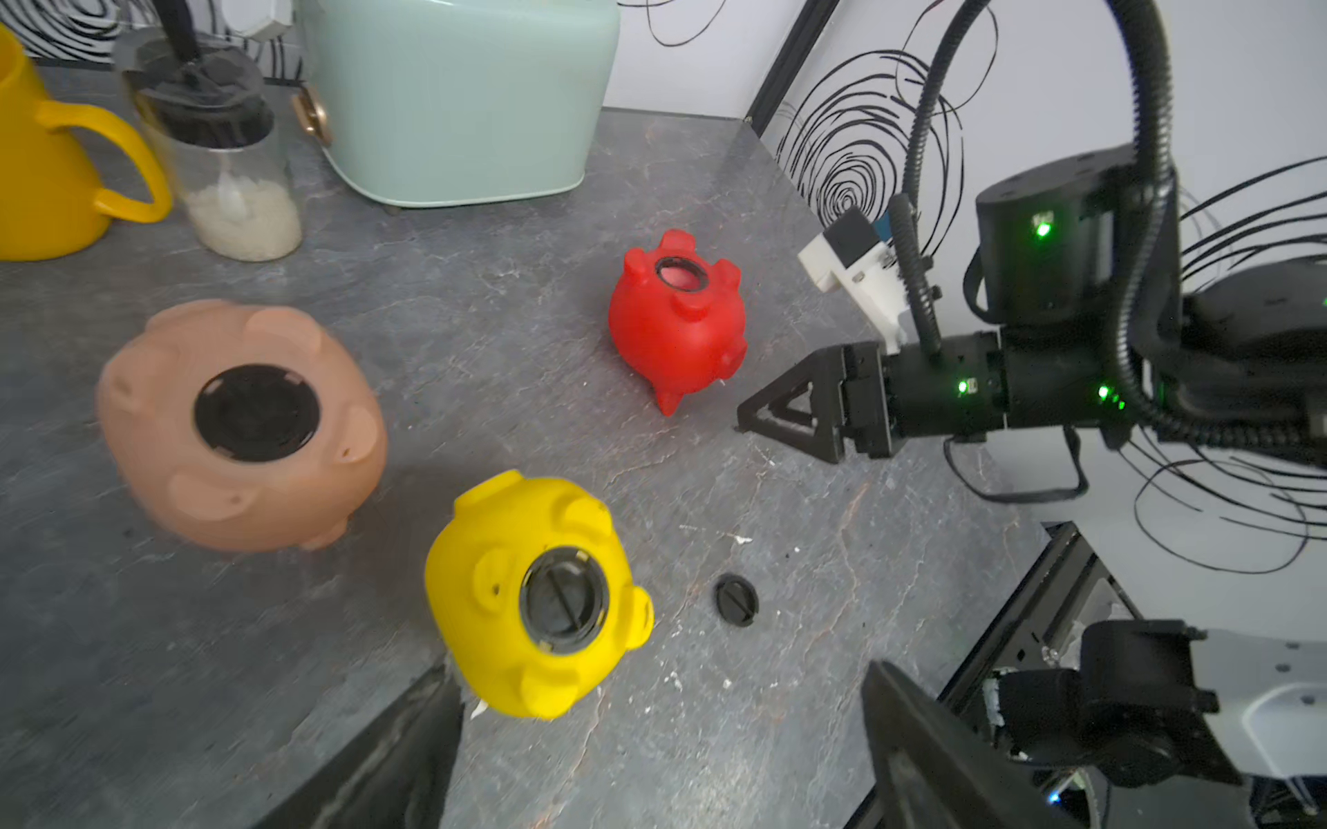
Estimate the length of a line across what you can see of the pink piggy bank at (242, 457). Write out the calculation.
Actual span ≈ 10.8 cm
Opposite edges: (236, 305), (246, 550)
Apparent span = √((246 − 236)² + (550 − 305)²) = 245 px
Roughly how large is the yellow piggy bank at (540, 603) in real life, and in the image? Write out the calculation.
Actual span ≈ 11.0 cm
Opposite edges: (481, 484), (586, 694)
Apparent span = √((586 − 481)² + (694 − 484)²) = 235 px
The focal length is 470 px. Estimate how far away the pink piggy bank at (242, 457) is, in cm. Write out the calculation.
Distance from the camera = focal length × actual span / apparent span = 470 × 10.8 / 245 = 20.7 cm
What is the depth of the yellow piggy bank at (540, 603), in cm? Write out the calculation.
Distance from the camera = focal length × actual span / apparent span = 470 × 11.0 / 235 = 22.0 cm
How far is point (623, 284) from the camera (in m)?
0.361
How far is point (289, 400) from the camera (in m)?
0.216
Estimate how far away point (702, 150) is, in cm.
65.3
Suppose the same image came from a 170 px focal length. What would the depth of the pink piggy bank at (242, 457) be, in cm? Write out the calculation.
Distance from the camera = focal length × actual span / apparent span = 170 × 10.8 / 245 = 7.5 cm
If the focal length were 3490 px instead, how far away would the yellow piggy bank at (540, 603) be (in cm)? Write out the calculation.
Distance from the camera = focal length × actual span / apparent span = 3490 × 11.0 / 235 = 163.4 cm
